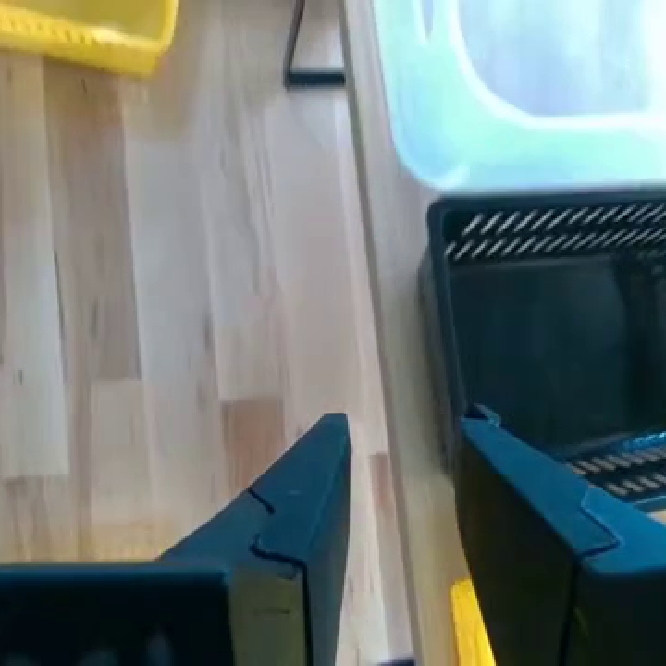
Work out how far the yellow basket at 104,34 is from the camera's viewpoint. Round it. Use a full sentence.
Along the camera's viewing axis, the yellow basket at 104,34 is 33 cm out.
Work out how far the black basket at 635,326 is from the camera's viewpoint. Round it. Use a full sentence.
Along the camera's viewing axis, the black basket at 635,326 is 28 cm out.
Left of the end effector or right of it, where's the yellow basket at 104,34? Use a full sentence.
With the gripper as reference, the yellow basket at 104,34 sits to the left.
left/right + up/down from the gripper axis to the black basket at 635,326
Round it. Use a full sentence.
It's 12 cm right and 4 cm down in the gripper's frame.
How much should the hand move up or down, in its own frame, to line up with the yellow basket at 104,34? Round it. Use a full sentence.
In the gripper frame, the yellow basket at 104,34's up/down displacement from the approach line is 10 cm up.
